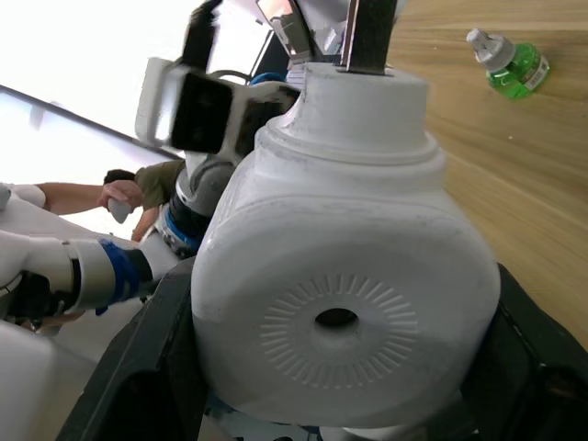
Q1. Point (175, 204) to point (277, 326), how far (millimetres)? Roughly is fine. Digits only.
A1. 277

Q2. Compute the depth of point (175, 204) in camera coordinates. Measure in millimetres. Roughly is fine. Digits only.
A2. 322

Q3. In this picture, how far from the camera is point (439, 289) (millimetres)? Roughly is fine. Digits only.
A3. 63

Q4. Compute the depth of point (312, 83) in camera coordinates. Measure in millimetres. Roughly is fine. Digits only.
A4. 62

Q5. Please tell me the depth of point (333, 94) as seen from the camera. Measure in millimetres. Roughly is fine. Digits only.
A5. 60

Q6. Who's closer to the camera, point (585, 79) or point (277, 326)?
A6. point (277, 326)

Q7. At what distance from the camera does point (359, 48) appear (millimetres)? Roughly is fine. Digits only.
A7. 66

